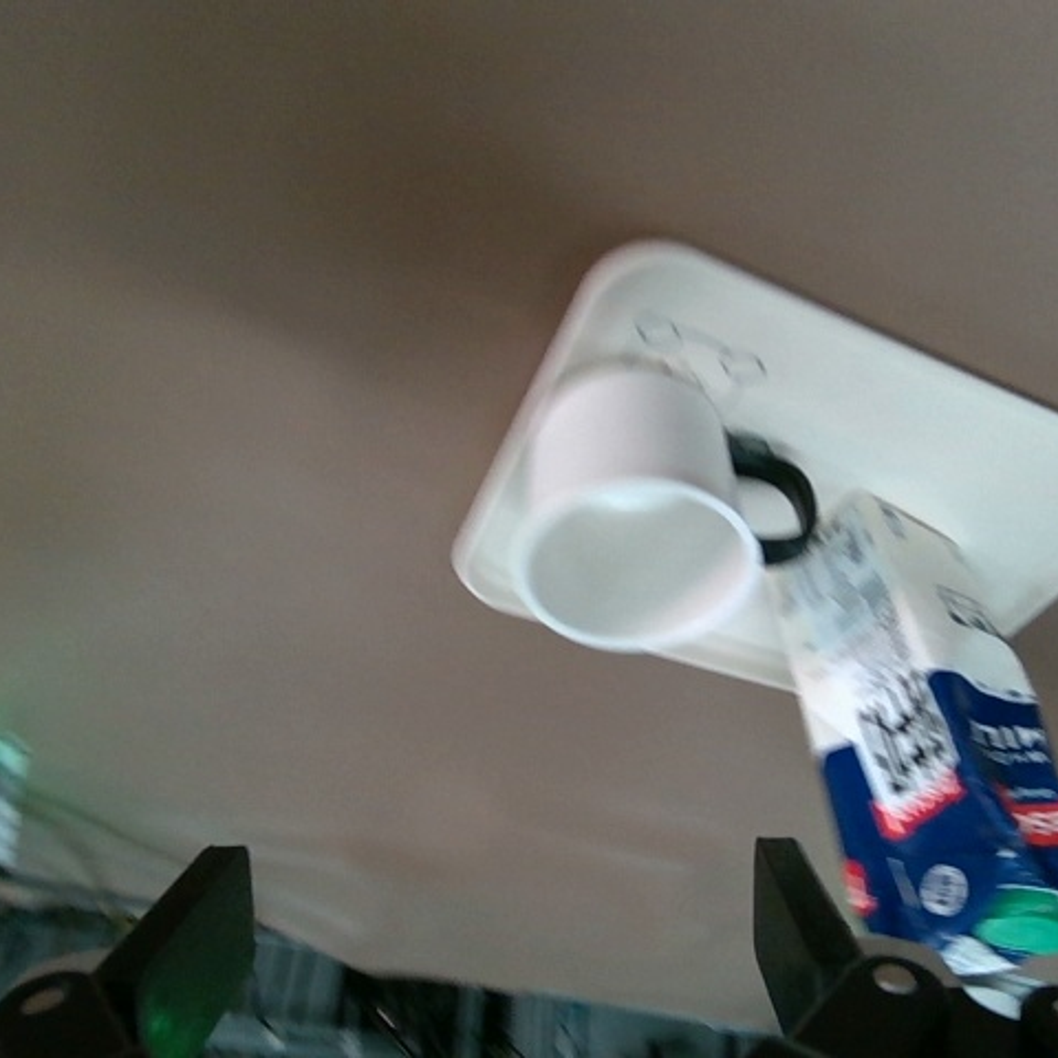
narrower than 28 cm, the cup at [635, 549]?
yes
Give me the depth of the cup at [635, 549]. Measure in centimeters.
39.8 cm
